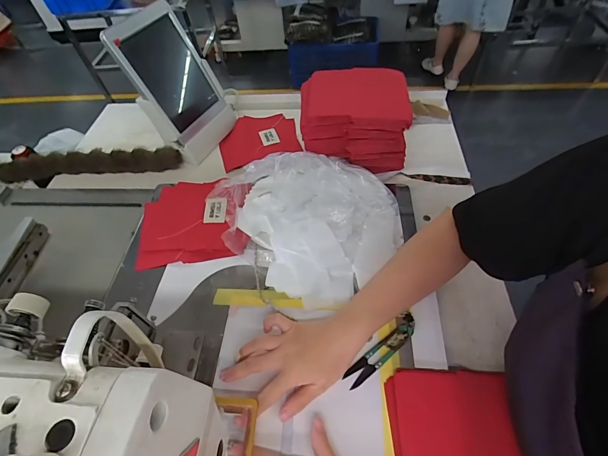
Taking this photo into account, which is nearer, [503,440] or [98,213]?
[503,440]

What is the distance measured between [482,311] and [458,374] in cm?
12.1

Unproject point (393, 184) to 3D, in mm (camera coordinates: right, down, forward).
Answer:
(160, -78, 595)

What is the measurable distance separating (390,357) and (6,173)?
79.9cm

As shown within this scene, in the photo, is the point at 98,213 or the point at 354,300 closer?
the point at 354,300

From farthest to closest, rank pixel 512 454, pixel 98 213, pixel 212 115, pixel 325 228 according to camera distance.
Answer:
pixel 212 115 → pixel 98 213 → pixel 325 228 → pixel 512 454

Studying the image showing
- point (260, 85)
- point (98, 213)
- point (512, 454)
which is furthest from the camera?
point (260, 85)

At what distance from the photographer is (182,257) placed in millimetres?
510

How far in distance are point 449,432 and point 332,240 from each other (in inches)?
10.35

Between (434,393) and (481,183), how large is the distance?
2048mm

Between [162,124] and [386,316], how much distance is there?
0.51 meters

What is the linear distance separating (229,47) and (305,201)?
2.48 m

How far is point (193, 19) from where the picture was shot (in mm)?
2340

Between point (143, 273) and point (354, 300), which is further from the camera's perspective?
point (143, 273)

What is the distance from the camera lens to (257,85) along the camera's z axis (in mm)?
2486

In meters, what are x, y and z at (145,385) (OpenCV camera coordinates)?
(-0.078, 0.078, 0.164)

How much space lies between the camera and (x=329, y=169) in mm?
515

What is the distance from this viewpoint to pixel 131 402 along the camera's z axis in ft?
0.52

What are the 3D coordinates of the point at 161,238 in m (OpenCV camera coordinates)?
(-0.227, 0.016, 0.533)

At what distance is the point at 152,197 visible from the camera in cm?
58.3

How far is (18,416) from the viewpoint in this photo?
15.4 cm

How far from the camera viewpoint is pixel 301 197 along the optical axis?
0.52 m

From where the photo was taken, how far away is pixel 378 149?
586 mm
